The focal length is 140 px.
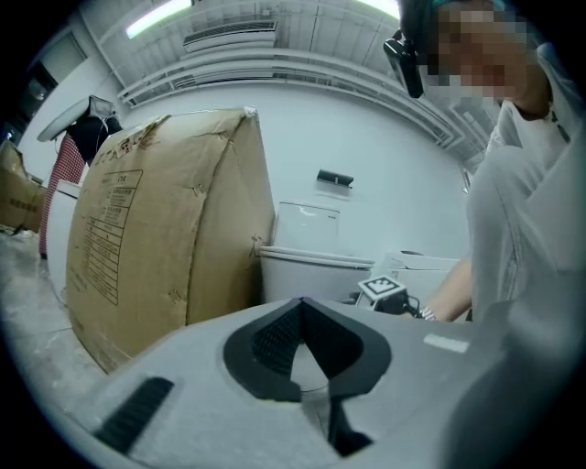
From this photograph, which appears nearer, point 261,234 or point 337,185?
point 261,234

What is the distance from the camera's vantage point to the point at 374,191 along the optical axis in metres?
1.168

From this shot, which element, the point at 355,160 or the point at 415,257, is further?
the point at 355,160

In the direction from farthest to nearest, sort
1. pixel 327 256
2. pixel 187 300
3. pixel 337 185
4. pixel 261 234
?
pixel 337 185 → pixel 261 234 → pixel 327 256 → pixel 187 300

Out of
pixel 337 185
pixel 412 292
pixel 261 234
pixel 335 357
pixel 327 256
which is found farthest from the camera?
pixel 337 185

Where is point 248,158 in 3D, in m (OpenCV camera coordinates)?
(-0.098, -0.145, 0.249)

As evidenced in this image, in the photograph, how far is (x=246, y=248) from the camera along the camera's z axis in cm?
34.2

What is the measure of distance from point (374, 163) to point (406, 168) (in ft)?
1.668

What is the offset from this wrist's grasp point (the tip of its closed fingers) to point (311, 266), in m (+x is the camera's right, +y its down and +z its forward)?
(0.022, 0.020, 0.180)

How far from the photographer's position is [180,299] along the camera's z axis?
12.5cm

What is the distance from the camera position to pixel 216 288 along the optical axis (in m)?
0.192

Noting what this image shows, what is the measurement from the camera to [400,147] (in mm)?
1357

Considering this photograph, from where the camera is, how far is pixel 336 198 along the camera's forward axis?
3.646 ft

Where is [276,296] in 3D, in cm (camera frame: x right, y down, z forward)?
(-5.6, 16.7, 33.7)

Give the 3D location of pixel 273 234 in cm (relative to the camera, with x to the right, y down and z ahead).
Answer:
(-13.9, 1.3, 77.7)

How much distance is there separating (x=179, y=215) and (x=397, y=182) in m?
1.693

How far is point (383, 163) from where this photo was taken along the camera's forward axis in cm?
125.4

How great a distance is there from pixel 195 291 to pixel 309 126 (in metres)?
1.627

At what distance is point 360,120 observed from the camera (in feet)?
4.481

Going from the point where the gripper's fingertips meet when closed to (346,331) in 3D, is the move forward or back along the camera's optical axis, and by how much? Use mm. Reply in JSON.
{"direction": "back", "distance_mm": 46}

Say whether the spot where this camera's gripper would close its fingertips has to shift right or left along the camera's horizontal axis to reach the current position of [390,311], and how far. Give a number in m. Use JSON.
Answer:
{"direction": "right", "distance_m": 0.141}

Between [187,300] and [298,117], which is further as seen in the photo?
[298,117]

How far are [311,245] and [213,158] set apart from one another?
0.649 m

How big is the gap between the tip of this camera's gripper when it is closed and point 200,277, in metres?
0.138

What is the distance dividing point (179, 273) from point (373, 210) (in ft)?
4.284

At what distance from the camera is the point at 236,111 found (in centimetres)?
18.3

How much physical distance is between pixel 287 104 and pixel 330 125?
1.945ft
